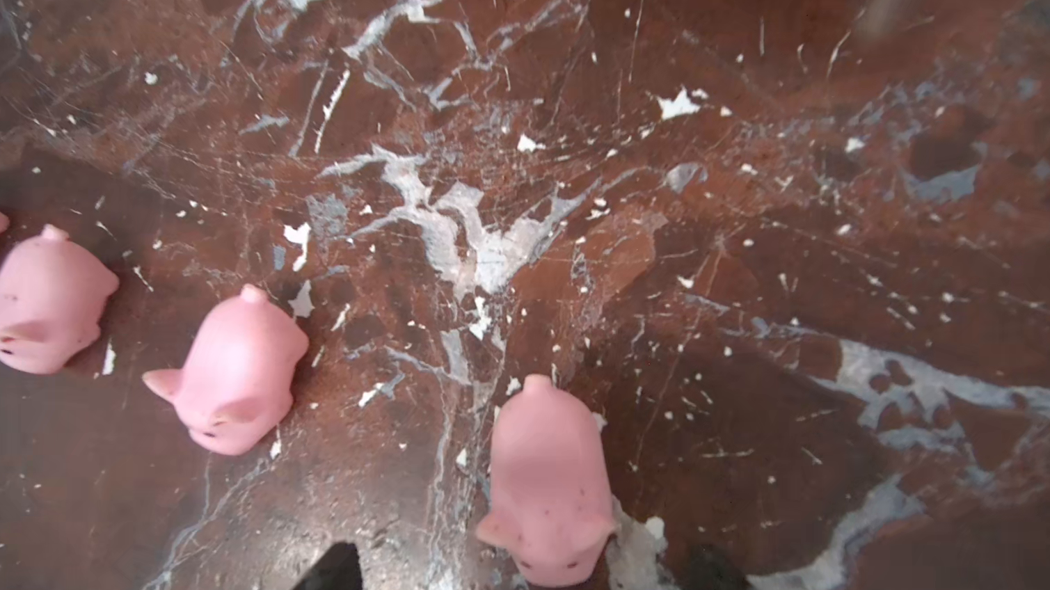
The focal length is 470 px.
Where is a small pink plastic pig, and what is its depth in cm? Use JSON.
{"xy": [550, 521], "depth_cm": 11.3}
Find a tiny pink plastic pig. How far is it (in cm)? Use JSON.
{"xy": [40, 312], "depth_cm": 16.4}
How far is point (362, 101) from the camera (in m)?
0.179
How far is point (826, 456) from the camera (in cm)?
12.6
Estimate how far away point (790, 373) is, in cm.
13.1
